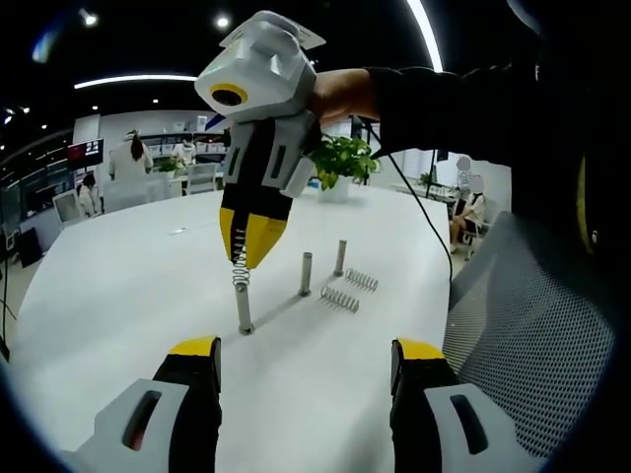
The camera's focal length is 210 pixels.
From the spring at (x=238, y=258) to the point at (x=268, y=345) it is 4 in.
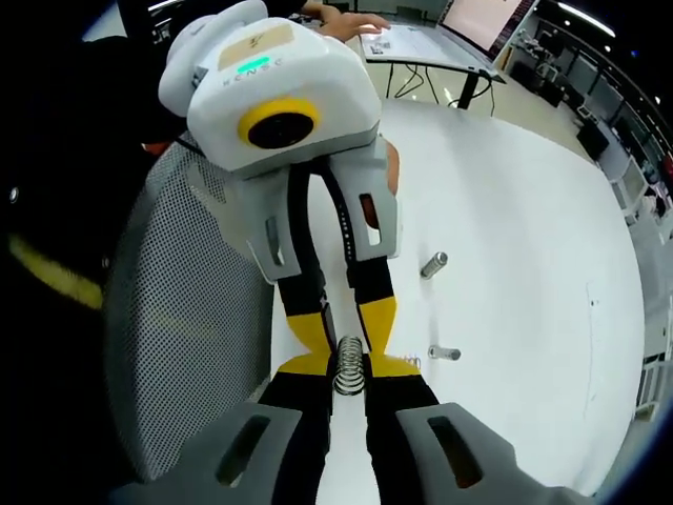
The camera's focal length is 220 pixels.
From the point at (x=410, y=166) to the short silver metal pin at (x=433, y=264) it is 7 in.
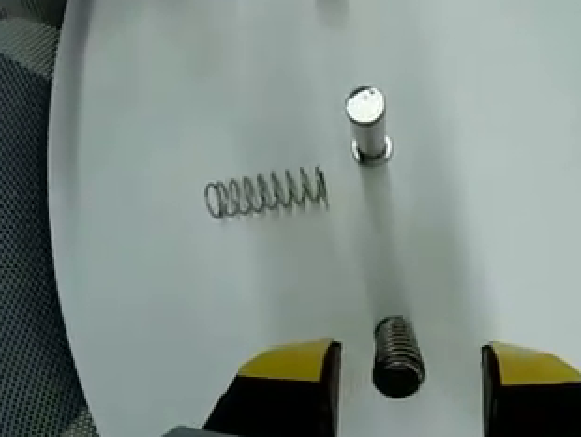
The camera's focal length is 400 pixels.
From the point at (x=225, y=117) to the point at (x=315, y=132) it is 2 in.
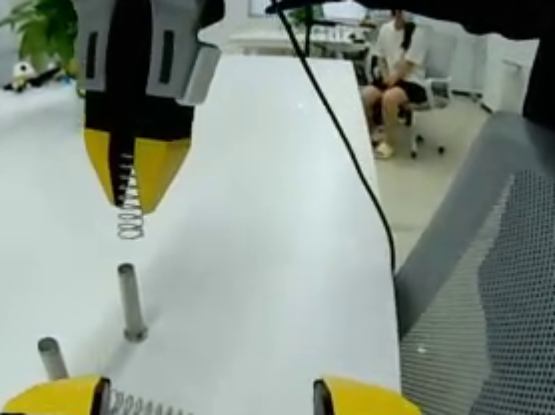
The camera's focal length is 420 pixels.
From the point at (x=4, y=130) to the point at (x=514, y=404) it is 37 in.
